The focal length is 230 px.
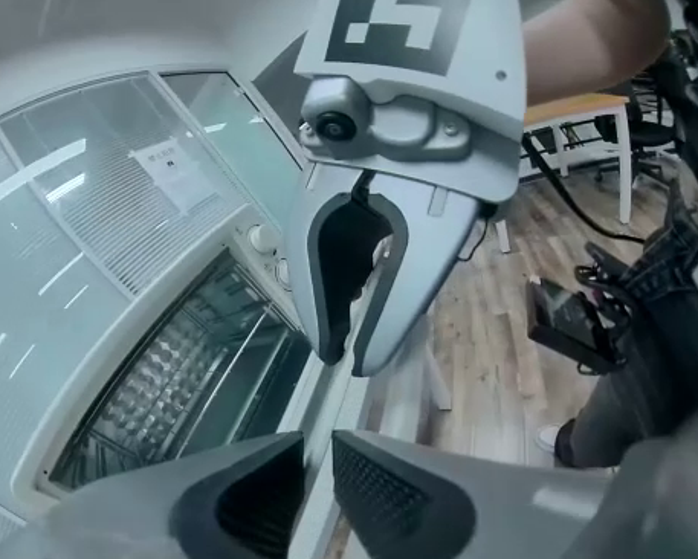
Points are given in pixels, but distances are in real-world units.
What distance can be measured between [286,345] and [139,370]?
28.2cm

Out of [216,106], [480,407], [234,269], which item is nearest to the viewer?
[234,269]

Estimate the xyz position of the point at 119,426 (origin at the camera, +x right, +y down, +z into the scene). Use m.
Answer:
(-0.387, 0.245, 0.226)

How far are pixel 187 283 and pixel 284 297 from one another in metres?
0.145

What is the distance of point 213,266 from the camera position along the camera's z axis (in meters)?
0.280

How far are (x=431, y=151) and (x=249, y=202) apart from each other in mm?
1676

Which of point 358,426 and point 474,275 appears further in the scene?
point 474,275

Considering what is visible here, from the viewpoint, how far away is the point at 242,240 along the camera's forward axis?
0.289 meters

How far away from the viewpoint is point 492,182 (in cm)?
10.9

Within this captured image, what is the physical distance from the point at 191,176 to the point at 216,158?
283 millimetres

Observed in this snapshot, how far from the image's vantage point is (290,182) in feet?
6.792

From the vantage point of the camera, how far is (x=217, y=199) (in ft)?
4.263

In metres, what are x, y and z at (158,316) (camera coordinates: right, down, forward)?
(-0.185, 0.032, 0.177)

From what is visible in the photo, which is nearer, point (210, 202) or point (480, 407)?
point (480, 407)

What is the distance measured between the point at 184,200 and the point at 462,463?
150.4cm

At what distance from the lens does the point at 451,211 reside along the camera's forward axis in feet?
0.383

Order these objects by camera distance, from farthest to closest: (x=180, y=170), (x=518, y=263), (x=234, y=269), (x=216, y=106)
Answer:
1. (x=216, y=106)
2. (x=518, y=263)
3. (x=180, y=170)
4. (x=234, y=269)

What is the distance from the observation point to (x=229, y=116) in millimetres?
1614

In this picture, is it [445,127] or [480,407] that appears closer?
[445,127]

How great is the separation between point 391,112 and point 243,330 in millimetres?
416

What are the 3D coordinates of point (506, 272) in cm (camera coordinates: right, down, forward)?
(93.2, -6.1, 128.2)

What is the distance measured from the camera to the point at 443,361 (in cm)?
106.1

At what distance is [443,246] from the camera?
0.117 meters
